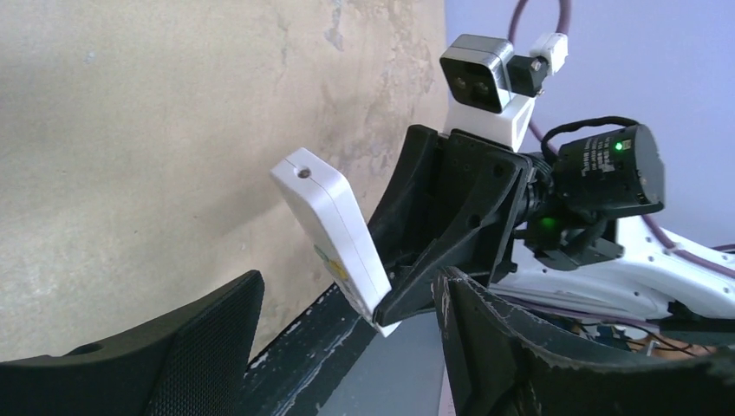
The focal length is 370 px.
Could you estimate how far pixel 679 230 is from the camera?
0.631 meters

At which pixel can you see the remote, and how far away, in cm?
(329,229), 15.2 cm

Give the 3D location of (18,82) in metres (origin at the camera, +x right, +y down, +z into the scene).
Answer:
(-0.162, -0.059, 0.168)

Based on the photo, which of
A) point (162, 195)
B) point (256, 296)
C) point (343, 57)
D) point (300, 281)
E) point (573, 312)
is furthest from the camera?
point (573, 312)

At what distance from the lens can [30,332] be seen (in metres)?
0.179

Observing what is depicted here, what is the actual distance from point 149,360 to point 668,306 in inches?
20.10

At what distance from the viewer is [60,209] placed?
18.5 cm

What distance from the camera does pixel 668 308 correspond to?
0.412m

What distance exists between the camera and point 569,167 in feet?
0.877

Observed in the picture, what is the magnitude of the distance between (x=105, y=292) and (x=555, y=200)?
0.305m

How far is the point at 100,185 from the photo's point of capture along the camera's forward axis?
0.658 ft

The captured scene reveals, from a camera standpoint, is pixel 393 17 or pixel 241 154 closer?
pixel 241 154

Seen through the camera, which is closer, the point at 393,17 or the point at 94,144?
the point at 94,144

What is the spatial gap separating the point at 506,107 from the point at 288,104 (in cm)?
18.2

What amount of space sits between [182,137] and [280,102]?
0.320 ft

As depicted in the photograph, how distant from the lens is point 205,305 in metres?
0.099

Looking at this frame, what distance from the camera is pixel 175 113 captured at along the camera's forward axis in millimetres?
234

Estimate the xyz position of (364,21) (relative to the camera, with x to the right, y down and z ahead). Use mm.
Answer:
(-10, -215, 420)
